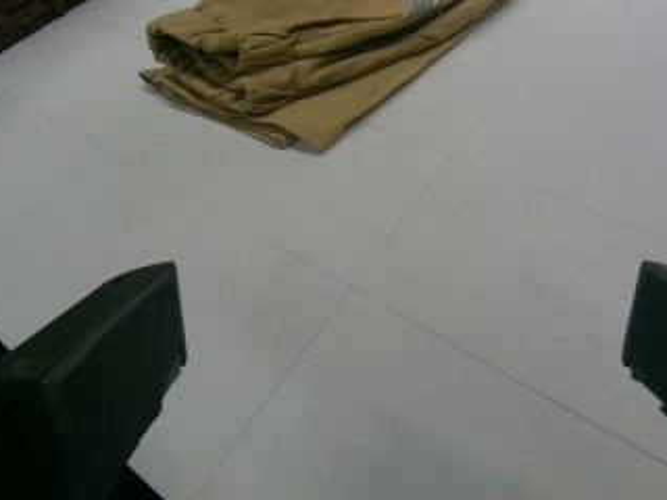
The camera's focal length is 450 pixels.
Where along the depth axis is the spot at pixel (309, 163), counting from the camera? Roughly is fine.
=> Its depth is about 25cm.
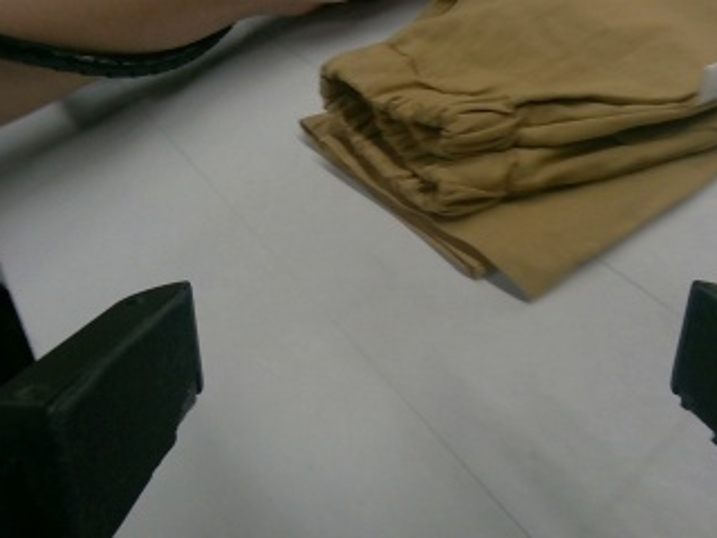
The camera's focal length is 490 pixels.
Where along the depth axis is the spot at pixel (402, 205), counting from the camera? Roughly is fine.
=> Its depth is about 21cm.
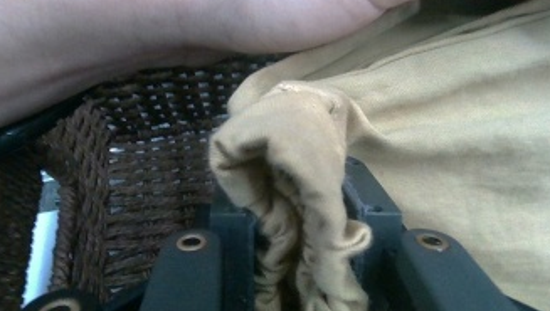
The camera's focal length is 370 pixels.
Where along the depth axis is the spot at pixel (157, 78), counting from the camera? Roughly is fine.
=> Its depth is about 25cm.
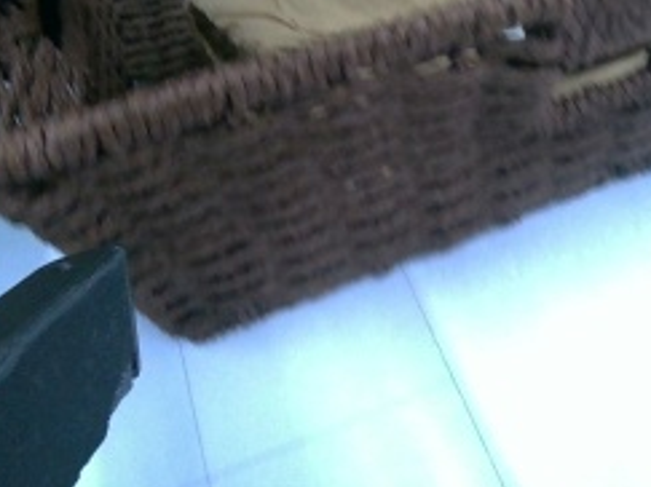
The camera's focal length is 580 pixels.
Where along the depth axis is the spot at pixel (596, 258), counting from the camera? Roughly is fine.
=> Its depth is about 22cm.
